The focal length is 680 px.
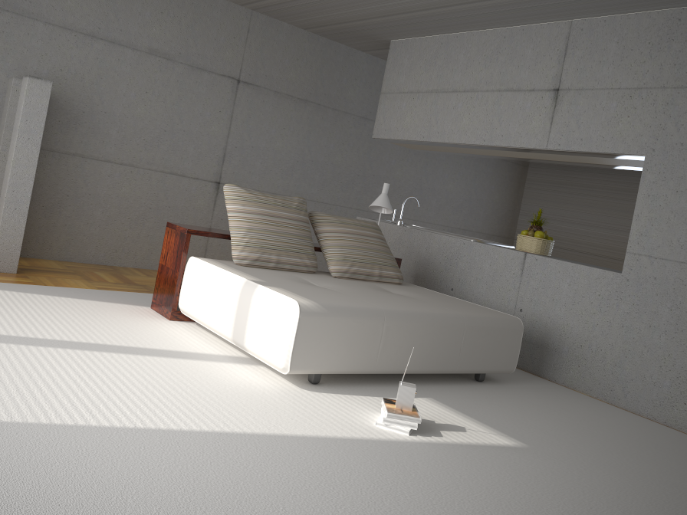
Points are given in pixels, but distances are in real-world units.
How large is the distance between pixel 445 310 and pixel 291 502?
2.53 metres

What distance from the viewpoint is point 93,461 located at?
2627 millimetres

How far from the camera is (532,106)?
20.3ft

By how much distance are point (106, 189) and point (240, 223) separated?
8.44ft

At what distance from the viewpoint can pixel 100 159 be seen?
705 cm

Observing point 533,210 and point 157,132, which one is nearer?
point 157,132

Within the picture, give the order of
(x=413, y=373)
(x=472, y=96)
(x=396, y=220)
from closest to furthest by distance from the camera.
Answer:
(x=413, y=373)
(x=472, y=96)
(x=396, y=220)

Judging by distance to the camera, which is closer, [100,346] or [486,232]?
[100,346]

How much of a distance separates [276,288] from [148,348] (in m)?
0.89

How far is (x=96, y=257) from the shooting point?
7.22 metres

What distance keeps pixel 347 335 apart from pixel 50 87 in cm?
354

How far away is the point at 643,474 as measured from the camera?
12.3ft

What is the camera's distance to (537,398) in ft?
16.6

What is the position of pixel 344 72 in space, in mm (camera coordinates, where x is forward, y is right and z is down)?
(8657, 15, -2402)

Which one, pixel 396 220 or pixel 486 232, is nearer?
pixel 396 220

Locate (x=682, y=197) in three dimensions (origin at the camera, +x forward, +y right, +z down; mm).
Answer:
(5022, 2538, -450)

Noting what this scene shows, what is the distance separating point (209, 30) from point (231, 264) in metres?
3.56

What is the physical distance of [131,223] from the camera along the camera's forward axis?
7371 millimetres

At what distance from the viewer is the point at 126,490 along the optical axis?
2459 millimetres

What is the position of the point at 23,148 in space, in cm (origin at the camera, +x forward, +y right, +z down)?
(572, -271, -93)

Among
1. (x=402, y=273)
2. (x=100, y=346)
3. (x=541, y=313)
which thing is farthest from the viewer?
(x=402, y=273)

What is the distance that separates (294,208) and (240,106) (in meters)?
2.75

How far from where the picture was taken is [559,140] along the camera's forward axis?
5.92 meters
